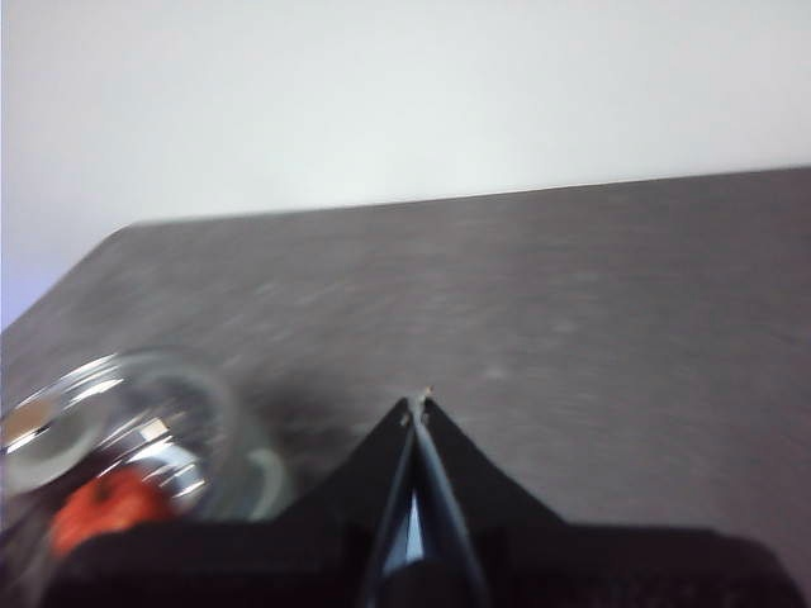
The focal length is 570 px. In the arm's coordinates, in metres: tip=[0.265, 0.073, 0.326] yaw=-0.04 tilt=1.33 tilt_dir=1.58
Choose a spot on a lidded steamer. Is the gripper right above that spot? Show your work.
Lidded steamer: at (128, 431)
Spot straight below the gripper: below the image
Error right in the image ~ -0.296 m
Error up in the image ~ 0.245 m
Image right, in the arm's axes = (cos(yaw), sin(yaw)) = (cos(-0.04), sin(-0.04)) = (0.999, -0.040)
Image up, in the arm's axes = (-sin(yaw), cos(yaw)) = (0.040, 0.999)
Move = error right * image right + error up * image up = -0.296 * (0.999, -0.040) + 0.245 * (0.040, 0.999) = (-0.286, 0.257) m
New position = tip + move = (0.265, 0.073) + (-0.286, 0.257) = (-0.021, 0.330) m
Distance to move = sqrt((-0.286)**2 + 0.257**2) = 0.385 m
Lined up (within 0.02 m)? 0.385 >= 0.02, so no
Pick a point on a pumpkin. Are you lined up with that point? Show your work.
Pumpkin: at (108, 502)
Spot straight below the gripper: below the image
Error right in the image ~ -0.268 m
Error up in the image ~ 0.160 m
Image right, in the arm's axes = (cos(yaw), sin(yaw)) = (cos(-0.04), sin(-0.04)) = (0.999, -0.040)
Image up, in the arm's axes = (-sin(yaw), cos(yaw)) = (0.040, 0.999)
Move = error right * image right + error up * image up = -0.268 * (0.999, -0.040) + 0.160 * (0.040, 0.999) = (-0.261, 0.171) m
New position = tip + move = (0.265, 0.073) + (-0.261, 0.171) = (0.004, 0.244) m
Distance to move = sqrt((-0.261)**2 + 0.171**2) = 0.312 m
Lined up (within 0.02 m)? 0.312 >= 0.02, so no
